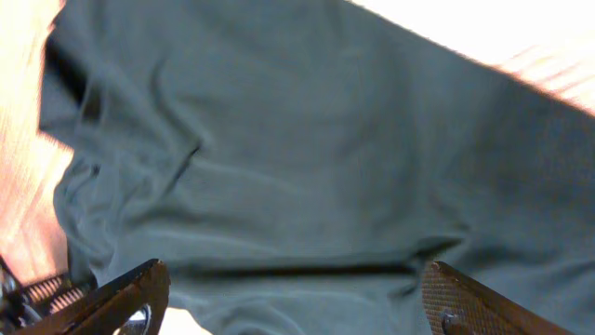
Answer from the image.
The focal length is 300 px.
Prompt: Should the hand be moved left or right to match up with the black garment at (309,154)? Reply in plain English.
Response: To bring the tool in line with the black garment at (309,154), nudge it right.

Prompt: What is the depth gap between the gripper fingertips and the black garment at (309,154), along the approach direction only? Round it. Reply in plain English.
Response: In the gripper's forward direction, the gap from the tips to the black garment at (309,154) measures 0.14 m.

